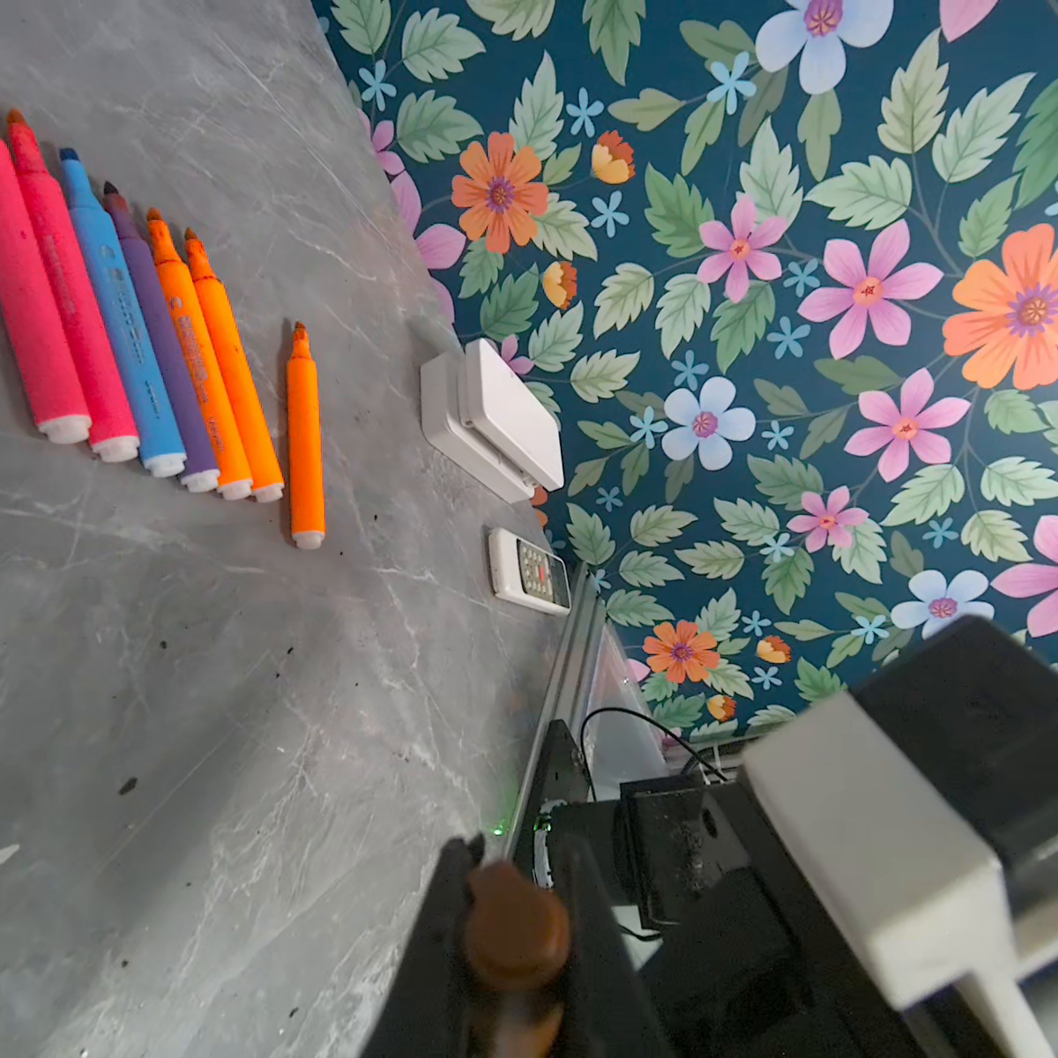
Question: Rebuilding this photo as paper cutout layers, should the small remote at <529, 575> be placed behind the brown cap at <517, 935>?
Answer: yes

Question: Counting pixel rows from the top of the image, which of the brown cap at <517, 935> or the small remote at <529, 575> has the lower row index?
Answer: the small remote

